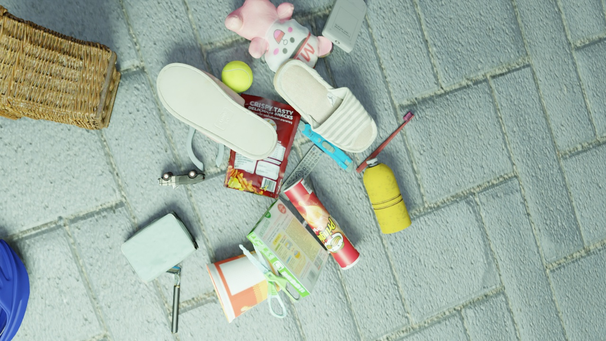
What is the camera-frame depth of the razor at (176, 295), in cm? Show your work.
Opposite edges: (173, 266), (173, 333)
Physical size parallel to the image plane ≈ 14.1 cm
Size in pixels = 333 - 266 = 67 px
Focal length ≈ 430 px
Distance = focal length · physical size / size in pixels = 430 · 14.1 / 67 = 90.5 cm
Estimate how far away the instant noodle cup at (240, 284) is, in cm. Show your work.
Opposite edges: (208, 264), (231, 322)
Physical size parallel to the image plane ≈ 12.9 cm
Size in pixels = √((231 - 208)² + (322 - 264)²) = 62 px
Distance = focal length · physical size / size in pixels = 430 · 12.9 / 62 = 89.5 cm
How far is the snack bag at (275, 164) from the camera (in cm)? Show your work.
Opposite edges: (272, 100), (251, 193)
Physical size parallel to the image plane ≈ 20.2 cm
Size in pixels = √((272 - 251)² + (193 - 100)²) = 95 px
Distance = focal length · physical size / size in pixels = 430 · 20.2 / 95 = 91.4 cm
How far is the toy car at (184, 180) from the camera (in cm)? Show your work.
Opposite edges: (158, 181), (204, 177)
Physical size parallel to the image plane ≈ 9.6 cm
Size in pixels = √((204 - 158)² + (181 - 177)²) = 46 px
Distance = focal length · physical size / size in pixels = 430 · 9.6 / 46 = 89.7 cm
